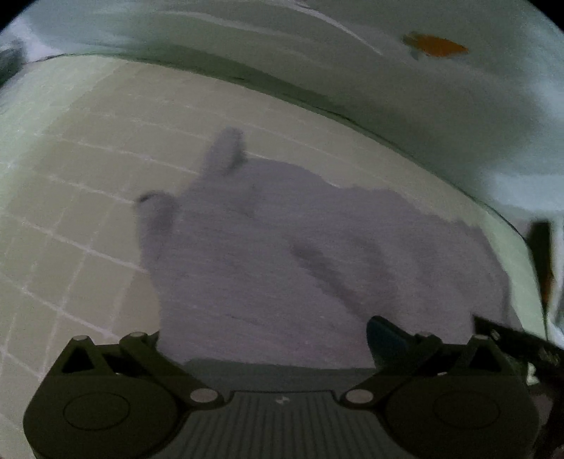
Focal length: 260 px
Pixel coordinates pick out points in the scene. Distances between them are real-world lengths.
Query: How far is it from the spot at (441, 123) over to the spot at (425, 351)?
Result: 321 millimeters
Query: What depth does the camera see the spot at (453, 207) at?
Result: 336 millimeters
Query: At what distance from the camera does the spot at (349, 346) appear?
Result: 156 millimeters
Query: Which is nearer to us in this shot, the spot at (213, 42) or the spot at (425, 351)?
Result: the spot at (425, 351)
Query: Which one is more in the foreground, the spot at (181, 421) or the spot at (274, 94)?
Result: the spot at (181, 421)
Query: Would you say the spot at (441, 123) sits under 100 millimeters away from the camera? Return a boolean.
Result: false
